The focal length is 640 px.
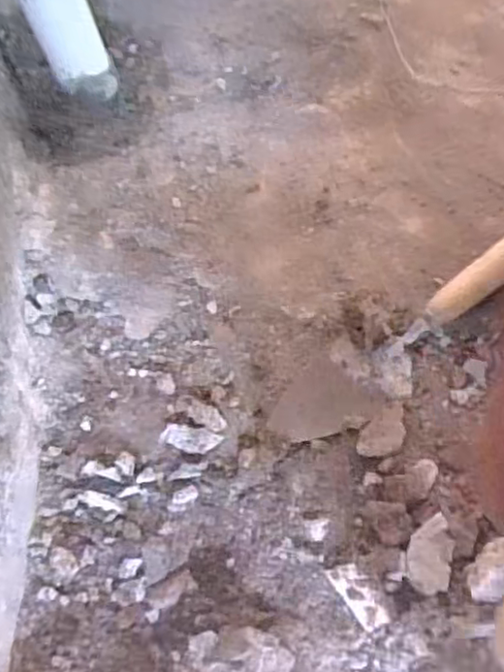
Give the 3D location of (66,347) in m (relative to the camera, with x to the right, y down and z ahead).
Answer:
(-0.170, 0.008, 0.608)

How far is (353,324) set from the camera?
58.0 centimetres

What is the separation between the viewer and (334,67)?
2.429ft

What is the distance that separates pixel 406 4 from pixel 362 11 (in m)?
0.06

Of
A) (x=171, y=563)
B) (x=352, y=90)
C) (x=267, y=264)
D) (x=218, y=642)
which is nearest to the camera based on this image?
(x=218, y=642)

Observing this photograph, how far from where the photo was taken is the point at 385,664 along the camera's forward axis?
50.5 cm

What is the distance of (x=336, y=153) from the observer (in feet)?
2.25

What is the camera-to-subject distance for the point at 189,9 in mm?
776

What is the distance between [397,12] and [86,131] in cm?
41.2

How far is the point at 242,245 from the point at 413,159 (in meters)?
0.21

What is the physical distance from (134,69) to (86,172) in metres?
0.16

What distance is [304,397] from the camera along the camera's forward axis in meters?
0.59

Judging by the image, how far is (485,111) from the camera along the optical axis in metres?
0.68

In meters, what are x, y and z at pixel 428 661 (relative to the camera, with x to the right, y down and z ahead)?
(0.132, 0.238, 0.500)

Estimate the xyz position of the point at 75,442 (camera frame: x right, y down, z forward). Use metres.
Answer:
(-0.151, 0.089, 0.576)

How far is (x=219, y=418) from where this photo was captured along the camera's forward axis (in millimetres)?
571

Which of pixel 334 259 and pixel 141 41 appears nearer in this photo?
pixel 334 259

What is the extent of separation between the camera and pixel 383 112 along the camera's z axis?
27.64 inches

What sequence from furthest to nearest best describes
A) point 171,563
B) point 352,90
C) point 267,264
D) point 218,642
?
point 352,90 > point 267,264 > point 171,563 > point 218,642

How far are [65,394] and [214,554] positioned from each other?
0.19m

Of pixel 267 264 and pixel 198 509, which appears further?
pixel 267 264

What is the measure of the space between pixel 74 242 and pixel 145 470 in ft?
0.74
